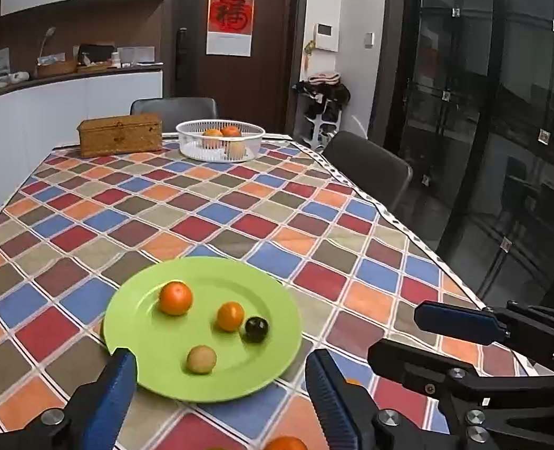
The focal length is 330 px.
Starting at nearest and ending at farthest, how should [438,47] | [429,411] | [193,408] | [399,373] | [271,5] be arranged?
[399,373], [193,408], [429,411], [438,47], [271,5]

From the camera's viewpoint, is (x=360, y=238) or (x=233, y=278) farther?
(x=360, y=238)

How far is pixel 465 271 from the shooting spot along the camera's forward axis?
1.429m

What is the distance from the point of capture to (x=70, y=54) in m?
1.586

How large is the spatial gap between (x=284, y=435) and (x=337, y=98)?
215.3cm

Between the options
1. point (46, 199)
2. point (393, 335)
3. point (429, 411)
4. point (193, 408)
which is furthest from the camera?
point (46, 199)

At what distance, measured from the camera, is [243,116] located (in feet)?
7.982

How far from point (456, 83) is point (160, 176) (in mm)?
1531

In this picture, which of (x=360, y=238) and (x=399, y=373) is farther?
(x=360, y=238)

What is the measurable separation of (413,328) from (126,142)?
86.3cm

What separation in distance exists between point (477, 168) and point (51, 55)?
97.75 inches

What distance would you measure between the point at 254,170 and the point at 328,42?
1.863 m

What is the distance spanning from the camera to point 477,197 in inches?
52.11

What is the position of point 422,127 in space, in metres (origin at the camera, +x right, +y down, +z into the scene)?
(0.860, -0.585, 1.708)

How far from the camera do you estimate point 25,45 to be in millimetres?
1409

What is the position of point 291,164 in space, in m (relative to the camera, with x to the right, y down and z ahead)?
(0.043, -0.173, 0.923)

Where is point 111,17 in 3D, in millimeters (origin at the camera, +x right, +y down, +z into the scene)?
(-966, -1401, 1584)

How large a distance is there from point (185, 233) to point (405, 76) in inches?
71.06

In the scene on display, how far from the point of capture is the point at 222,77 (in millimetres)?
2229

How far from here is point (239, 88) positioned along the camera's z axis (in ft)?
7.592

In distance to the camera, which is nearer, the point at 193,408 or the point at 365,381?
the point at 193,408

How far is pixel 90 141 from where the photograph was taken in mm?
813

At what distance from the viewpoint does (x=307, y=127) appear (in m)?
2.300
